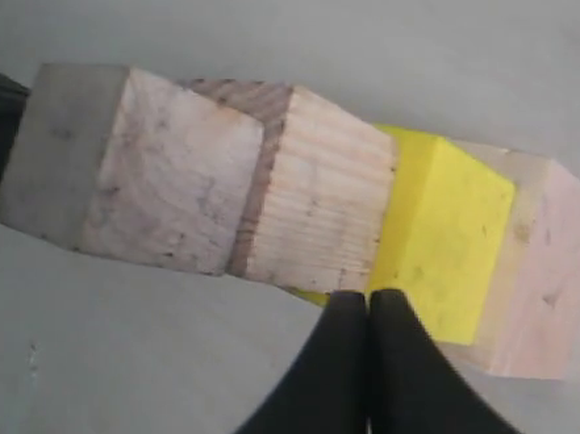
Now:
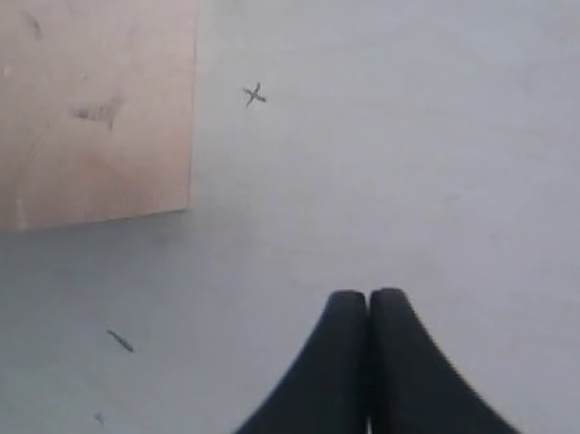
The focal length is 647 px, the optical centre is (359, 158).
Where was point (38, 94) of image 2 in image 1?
[536, 282]
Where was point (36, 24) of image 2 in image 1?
[548, 236]
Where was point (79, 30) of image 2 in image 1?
[561, 241]
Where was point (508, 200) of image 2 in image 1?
out of view
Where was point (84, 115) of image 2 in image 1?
[546, 299]
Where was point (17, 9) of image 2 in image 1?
[546, 226]
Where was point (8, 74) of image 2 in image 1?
[530, 267]
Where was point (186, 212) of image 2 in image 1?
[559, 381]
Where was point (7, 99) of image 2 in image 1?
[525, 284]
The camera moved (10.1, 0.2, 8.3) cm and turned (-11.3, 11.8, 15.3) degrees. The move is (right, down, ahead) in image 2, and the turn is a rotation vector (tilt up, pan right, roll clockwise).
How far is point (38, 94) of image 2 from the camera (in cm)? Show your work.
Match in image 1: (536, 282)
Lens distortion: small
Without the rotation = (536, 282) rotated by (11.3, -11.8, -15.3) degrees = (407, 121)
Parallax in x = 407 - 38 = 369 px
Pixels from centre = 407 - 359 = 48 px
Depth = (focal length * move right - pixels from centre * move ahead) / parallax = (647 * 10.1 - 48 * 8.3) / 369 = (6534.7 - 398.4) / 369 = 6136.3 / 369 = 16.6 cm
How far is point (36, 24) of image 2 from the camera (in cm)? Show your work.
Match in image 1: (548, 236)
Lens distortion: small
Without the rotation = (548, 236) rotated by (11.3, -11.8, -15.3) degrees = (408, 75)
Parallax in x = 408 - 36 = 372 px
Pixels from centre = 408 - 359 = 49 px
Depth = (focal length * move right - pixels from centre * move ahead) / parallax = (647 * 10.1 - 49 * 8.3) / 372 = (6534.7 - 406.7) / 372 = 6128 / 372 = 16.5 cm
